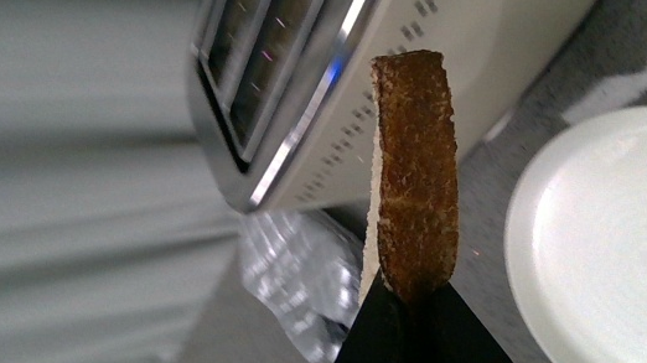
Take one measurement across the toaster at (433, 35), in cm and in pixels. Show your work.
Actual size ≈ 25.4 cm
Edges: (195, 35), (568, 35)
Apparent size = 568 − 195 = 373 px
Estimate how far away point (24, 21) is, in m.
0.35
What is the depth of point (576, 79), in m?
0.32
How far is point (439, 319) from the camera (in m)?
0.08
